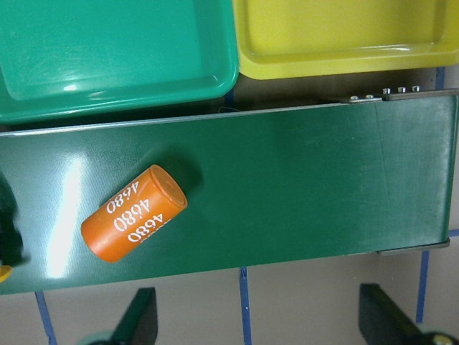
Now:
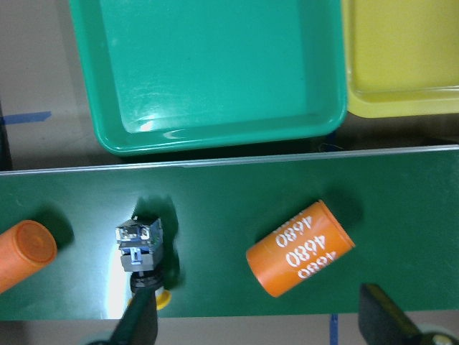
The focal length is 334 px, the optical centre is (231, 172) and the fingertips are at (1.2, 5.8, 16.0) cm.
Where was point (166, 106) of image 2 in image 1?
[54, 70]
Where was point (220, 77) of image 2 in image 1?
[111, 38]
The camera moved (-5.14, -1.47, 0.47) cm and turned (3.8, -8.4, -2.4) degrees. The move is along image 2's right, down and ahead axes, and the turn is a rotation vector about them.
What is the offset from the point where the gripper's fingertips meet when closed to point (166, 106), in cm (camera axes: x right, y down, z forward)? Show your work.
Match in image 1: (54, 70)
Lens distortion: small
Corrected for the turn = (54, 70) rotated by (-3.8, 8.4, 2.4) degrees = (119, 93)
Disparity in x = 119 - 166 = -47 px
Pixels from centre = 119 - 231 = -112 px
Depth = (focal length · move right - pixels from centre · move ahead) / disparity = (334 · (-5.14) - (-112) · 0.47) / (-47) = (-1716.76 - (-52.64)) / (-47) = -1664.12 / (-47) = 35.4 cm
Right of the camera = (x - centre x) · depth / focal length = (166 - 231) · 35.4 / 334 = -6.9 cm
Down from the camera = (y - centre y) · depth / focal length = (106 - 172) · 35.4 / 334 = -7.0 cm
From the fingertips = (right, down, depth) - fingertips = (-6.9, -7.0, 35.4) - (1.2, 5.8, 16.0) = (-8.1, -12.8, 19.4) cm
If I closed now, would that point be between the fingertips? no
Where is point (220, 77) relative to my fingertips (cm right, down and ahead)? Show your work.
Match in image 1: (111, 38)
Lens distortion: small
Corrected for the turn = (111, 38) rotated by (-3.8, 8.4, 2.4) degrees = (171, 64)
Disparity in x = 171 - 220 = -49 px
Pixels from centre = 171 - 231 = -60 px
Depth = (focal length · move right - pixels from centre · move ahead) / disparity = (334 · (-5.14) - (-60) · 0.47) / (-49) = (-1716.76 - (-28.2)) / (-49) = -1688.56 / (-49) = 34.5 cm
Right of the camera = (x - centre x) · depth / focal length = (220 - 231) · 34.5 / 334 = -1.1 cm
Down from the camera = (y - centre y) · depth / focal length = (77 - 172) · 34.5 / 334 = -9.8 cm
From the fingertips = (right, down, depth) - fingertips = (-1.1, -9.8, 34.5) - (1.2, 5.8, 16.0) = (-2.3, -15.6, 18.5) cm
If I closed now, would that point be between the fingertips? no
